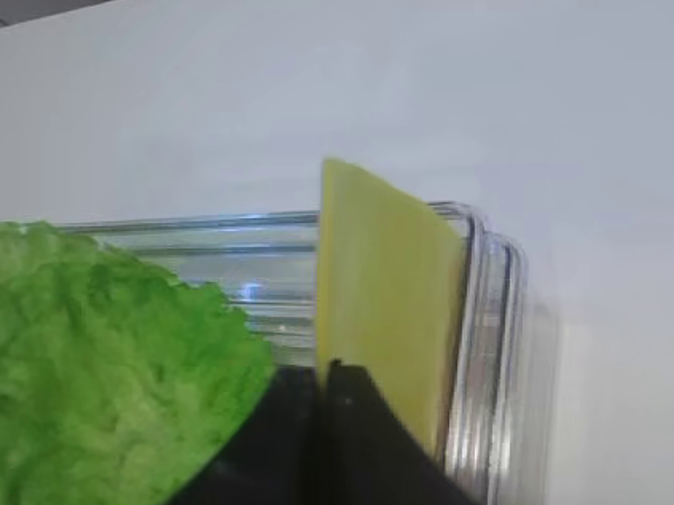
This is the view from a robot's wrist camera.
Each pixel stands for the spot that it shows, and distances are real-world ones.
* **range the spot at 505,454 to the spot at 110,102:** 12.5 in
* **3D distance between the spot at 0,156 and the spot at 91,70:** 3.3 in
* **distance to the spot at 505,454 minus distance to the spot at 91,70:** -9.9 in
